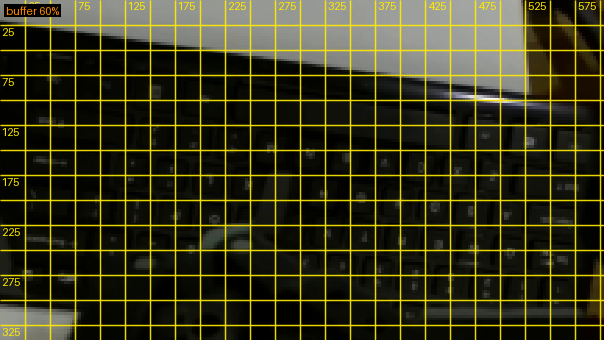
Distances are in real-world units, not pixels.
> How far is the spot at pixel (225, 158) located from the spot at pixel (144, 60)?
Close to 6.1 centimetres.
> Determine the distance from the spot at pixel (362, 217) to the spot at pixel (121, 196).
The distance is about 12.0 centimetres.
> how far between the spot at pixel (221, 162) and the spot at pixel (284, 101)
Roughly 4.4 centimetres.
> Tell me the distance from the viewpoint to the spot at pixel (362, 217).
It's roughly 27.5 centimetres from the lens.
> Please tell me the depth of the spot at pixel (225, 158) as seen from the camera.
Its depth is about 26.9 centimetres.
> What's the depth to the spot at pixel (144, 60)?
About 26.5 centimetres.
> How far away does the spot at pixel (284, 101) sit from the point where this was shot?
I'd say 26.5 centimetres.
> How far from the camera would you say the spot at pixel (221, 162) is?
It's 27.1 centimetres away.
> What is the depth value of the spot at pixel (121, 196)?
Roughly 27.3 centimetres from the viewpoint.
